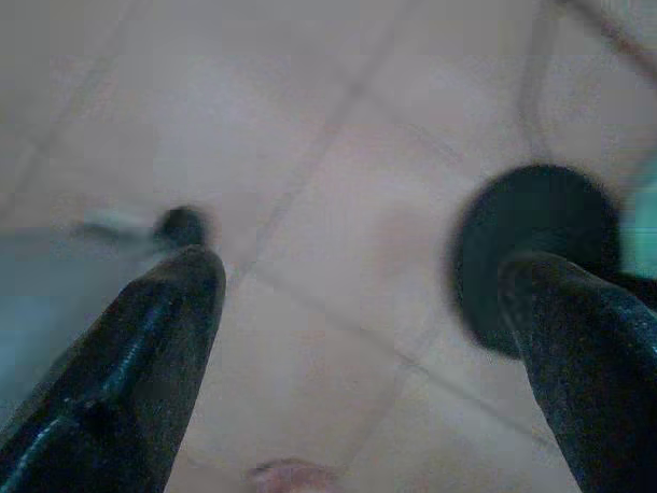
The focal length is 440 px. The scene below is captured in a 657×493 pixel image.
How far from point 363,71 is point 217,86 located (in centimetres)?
21.4

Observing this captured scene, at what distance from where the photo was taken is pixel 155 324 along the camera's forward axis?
2.62 inches

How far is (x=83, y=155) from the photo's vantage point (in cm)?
56.5

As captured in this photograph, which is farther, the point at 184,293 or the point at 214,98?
the point at 214,98

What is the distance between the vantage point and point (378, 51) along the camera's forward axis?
0.646 m

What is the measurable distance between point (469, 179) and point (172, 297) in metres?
0.671

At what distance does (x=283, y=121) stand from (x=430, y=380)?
461 mm

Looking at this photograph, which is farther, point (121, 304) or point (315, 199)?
point (315, 199)

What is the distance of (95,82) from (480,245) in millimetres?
594

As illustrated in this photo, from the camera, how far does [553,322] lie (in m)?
0.080

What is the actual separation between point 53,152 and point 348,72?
0.414 meters

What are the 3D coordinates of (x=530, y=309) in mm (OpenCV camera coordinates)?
(41, 13, 89)

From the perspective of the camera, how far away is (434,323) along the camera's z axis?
69.5 centimetres

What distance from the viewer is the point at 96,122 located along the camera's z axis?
0.565 m

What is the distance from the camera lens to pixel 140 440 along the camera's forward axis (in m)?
0.064

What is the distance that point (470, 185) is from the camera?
684mm

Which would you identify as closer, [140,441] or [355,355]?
[140,441]

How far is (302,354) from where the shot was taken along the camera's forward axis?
2.150 ft

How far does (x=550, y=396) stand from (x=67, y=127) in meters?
0.635

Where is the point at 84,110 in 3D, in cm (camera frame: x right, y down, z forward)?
(-31.7, -17.7, 56.2)

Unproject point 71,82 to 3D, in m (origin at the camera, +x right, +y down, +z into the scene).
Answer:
(-0.331, -0.212, 0.556)
